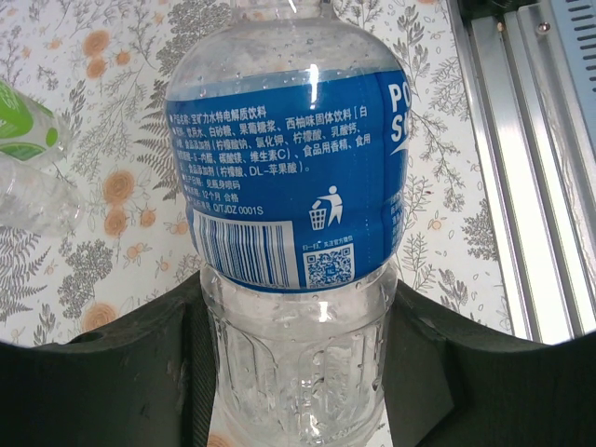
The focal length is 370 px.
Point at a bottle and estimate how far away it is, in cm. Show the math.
Location: (40, 204)
Endpoints: (30, 231), (44, 173)
Size in the image = √((44 - 30)² + (231 - 173)²) = 60 px
True size ≈ 6.4 cm
Depth = focal length × true size / size in the image = 370 × 6.4 / 60 = 39.5 cm
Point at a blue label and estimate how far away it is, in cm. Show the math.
Location: (292, 171)
Endpoints: (286, 88), (314, 289)
Size in the image = √((314 - 286)² + (289 - 88)²) = 203 px
True size ≈ 4.8 cm
Depth = focal length × true size / size in the image = 370 × 4.8 / 203 = 8.7 cm
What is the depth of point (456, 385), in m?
0.07
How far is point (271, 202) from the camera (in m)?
0.08
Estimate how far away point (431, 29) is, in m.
0.37
